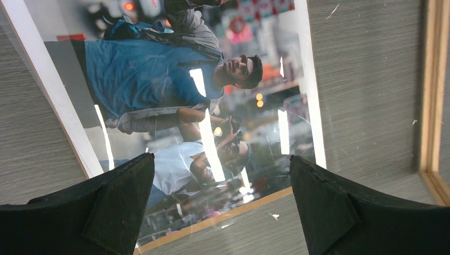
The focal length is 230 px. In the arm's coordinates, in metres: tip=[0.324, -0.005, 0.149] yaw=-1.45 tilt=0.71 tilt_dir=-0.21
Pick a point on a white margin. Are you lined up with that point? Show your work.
White margin: pixel (17, 15)
Where the gripper would land, going straight down: (193, 122)
Offset right in the picture ≈ -0.155 m
Offset up in the picture ≈ 0.104 m
Picture right, in the arm's axes = (cos(yaw), sin(yaw)) = (cos(-1.45), sin(-1.45)) = (0.121, -0.993)
Picture up, in the arm's axes = (-sin(yaw), cos(yaw)) = (0.993, 0.121)
Move = offset right * picture right + offset up * picture up = -0.155 * (0.121, -0.993) + 0.104 * (0.993, 0.121) = (0.085, 0.166) m
Target = tip + move = (0.324, -0.005) + (0.085, 0.166) = (0.409, 0.161) m
Distance to move = sqrt(0.085^2 + 0.166^2) = 0.186 m
Lined up (within 0.02 m)? 0.186 >= 0.02, so no
